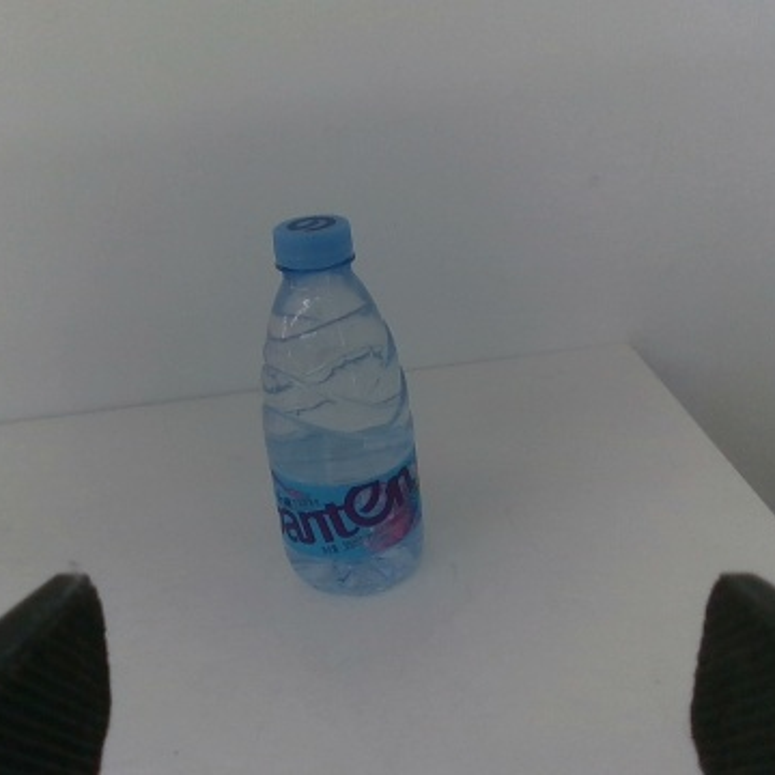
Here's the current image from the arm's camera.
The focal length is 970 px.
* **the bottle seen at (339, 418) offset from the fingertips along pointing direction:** 26.7 centimetres
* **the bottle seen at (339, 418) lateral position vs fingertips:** left by 1.2 centimetres
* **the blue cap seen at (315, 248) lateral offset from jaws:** left by 2.1 centimetres
